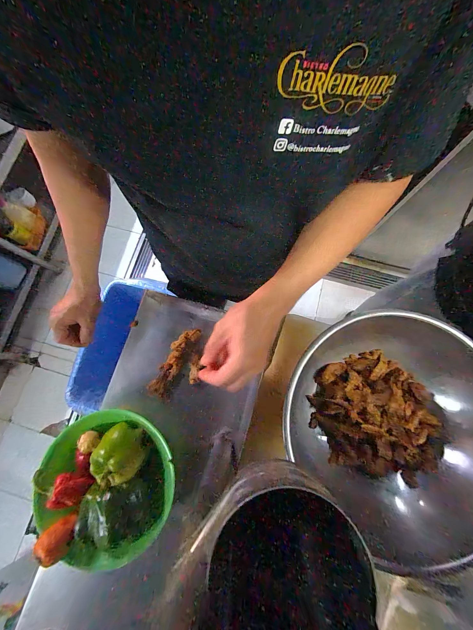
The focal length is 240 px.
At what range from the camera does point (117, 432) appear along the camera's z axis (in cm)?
40.5

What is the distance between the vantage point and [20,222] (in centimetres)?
119.7

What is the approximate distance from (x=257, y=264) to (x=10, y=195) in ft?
4.649

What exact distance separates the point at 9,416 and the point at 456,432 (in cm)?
196.1

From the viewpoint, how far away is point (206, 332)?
51.2cm

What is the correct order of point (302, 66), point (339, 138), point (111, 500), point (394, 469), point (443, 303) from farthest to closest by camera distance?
point (443, 303) > point (394, 469) > point (111, 500) > point (339, 138) > point (302, 66)

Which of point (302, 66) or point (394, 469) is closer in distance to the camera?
point (302, 66)

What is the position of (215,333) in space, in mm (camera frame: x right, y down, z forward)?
(-27, 22, 308)

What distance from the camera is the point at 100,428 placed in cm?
42.1

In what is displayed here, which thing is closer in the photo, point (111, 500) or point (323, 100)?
point (323, 100)

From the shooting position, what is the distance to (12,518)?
1327 millimetres

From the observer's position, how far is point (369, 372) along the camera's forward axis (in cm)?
41.9

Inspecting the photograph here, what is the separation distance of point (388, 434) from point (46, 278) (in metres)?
1.727

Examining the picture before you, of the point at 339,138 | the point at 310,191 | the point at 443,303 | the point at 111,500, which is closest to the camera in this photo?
the point at 339,138

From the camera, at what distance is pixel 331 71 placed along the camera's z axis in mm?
162

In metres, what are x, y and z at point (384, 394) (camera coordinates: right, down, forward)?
(0.238, 0.128, 0.398)

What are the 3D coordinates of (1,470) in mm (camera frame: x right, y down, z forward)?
(-1283, 843, 1342)

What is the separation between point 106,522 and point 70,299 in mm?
360

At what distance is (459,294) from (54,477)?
2.699 ft

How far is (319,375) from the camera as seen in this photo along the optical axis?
422 mm

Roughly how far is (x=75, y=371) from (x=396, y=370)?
0.891 meters

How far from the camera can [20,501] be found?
138.0 cm

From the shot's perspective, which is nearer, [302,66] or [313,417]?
[302,66]
